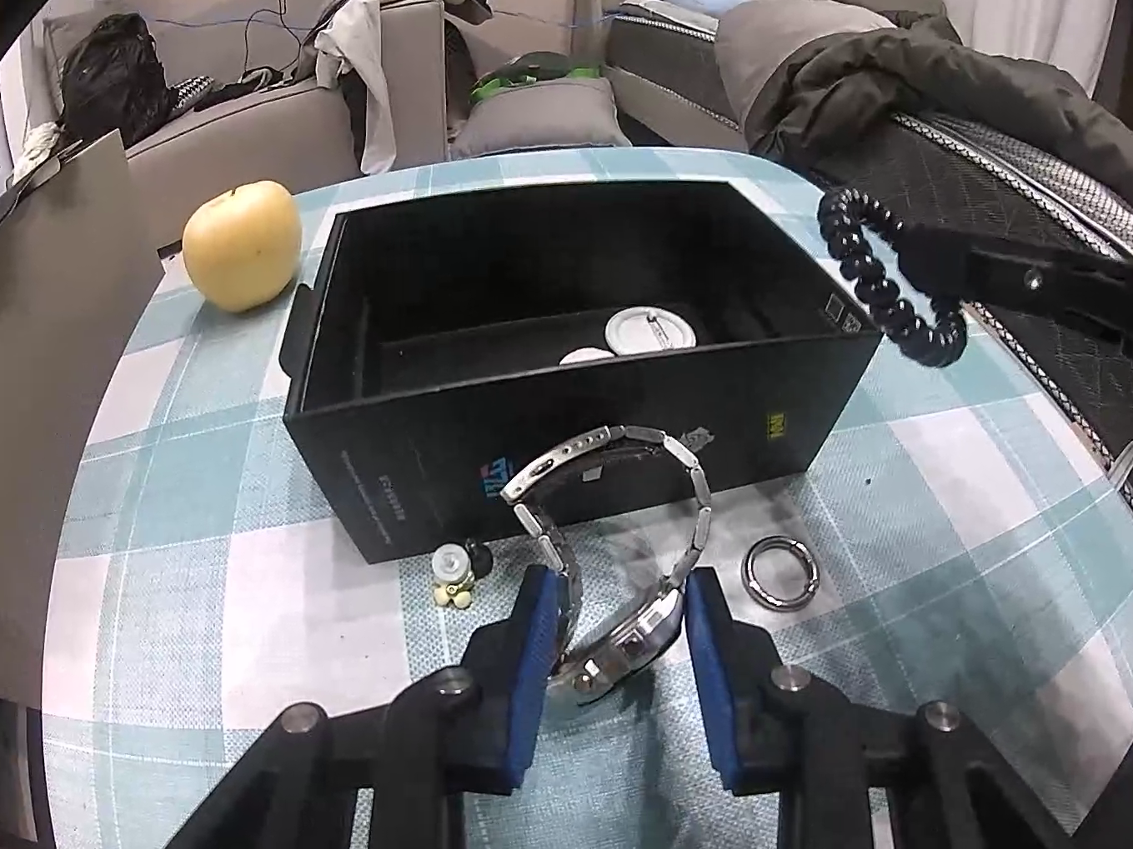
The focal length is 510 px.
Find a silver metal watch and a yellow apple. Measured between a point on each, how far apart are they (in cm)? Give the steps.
Silver metal watch: at (643, 632), depth ≈ 12.3 cm
Yellow apple: at (244, 237), depth ≈ 19.2 cm
Gap in the image plane ≈ 25.0 cm
Depth gap = 19.2 - 12.3 = 6.9 cm
Straight-line distance = √(gap in the image plane² + depth gap²) = √(25.0² + 6.9²) = 25.9 cm
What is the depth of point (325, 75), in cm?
75.4
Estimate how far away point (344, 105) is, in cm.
82.7
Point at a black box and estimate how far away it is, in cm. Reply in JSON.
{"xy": [443, 312], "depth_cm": 21.6}
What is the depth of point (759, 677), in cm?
7.9
